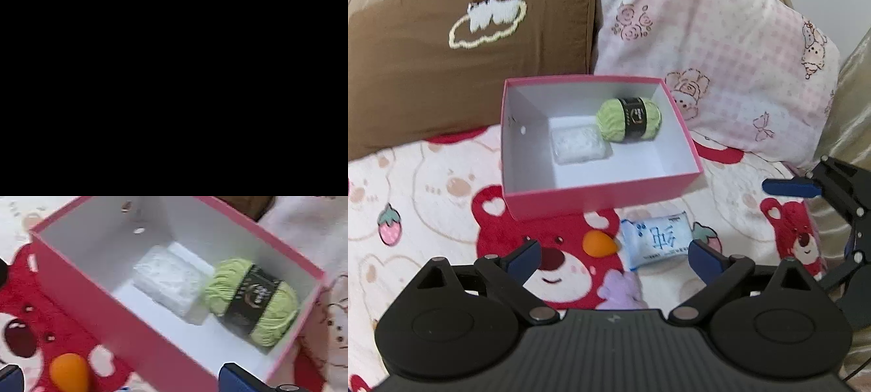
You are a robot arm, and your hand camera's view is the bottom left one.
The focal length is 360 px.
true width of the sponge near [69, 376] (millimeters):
47
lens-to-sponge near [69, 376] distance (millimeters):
353
